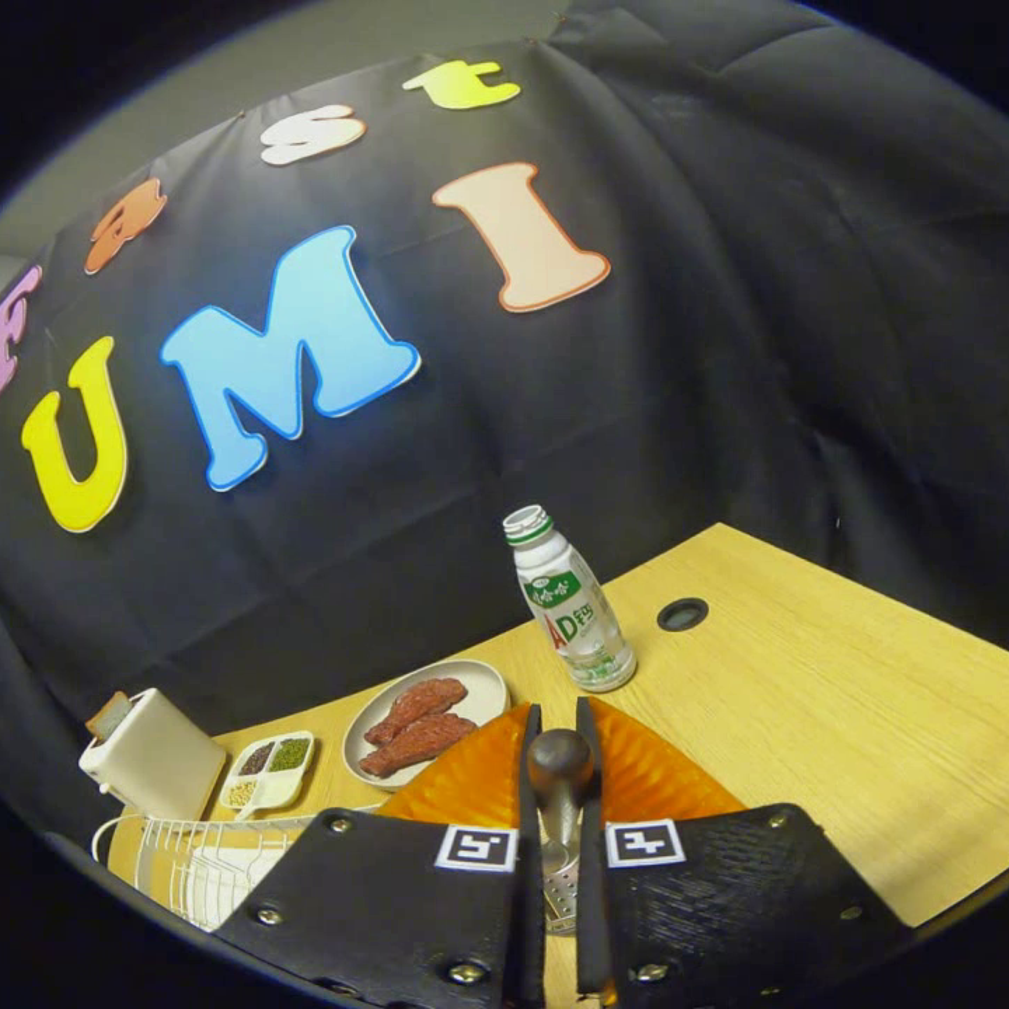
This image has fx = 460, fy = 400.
Is the width of the drink bottle above 4 cm? Write 1 for yes and 0 for no.
=> 1
How far off is the small divided tray from whoever took this picture? Use cm. Number only.
=> 39.8
What's the spatial distance between the small divided tray seen at column 269, row 771 and the wooden table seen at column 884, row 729? Use cm. Number only.
=> 63.1
